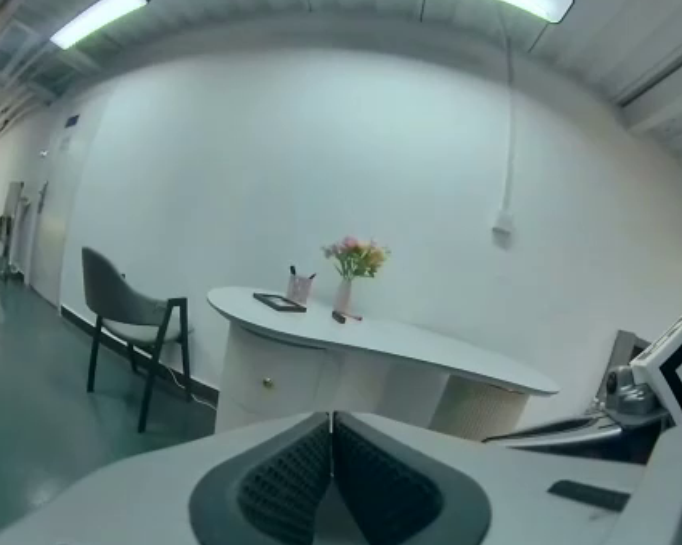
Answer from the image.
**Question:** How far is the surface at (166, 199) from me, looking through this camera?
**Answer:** 1.30 m

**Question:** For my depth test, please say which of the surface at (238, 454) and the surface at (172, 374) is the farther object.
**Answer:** the surface at (172, 374)

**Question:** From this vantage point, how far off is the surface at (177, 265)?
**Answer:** 1.28 m

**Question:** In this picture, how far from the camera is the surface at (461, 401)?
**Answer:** 0.71 m

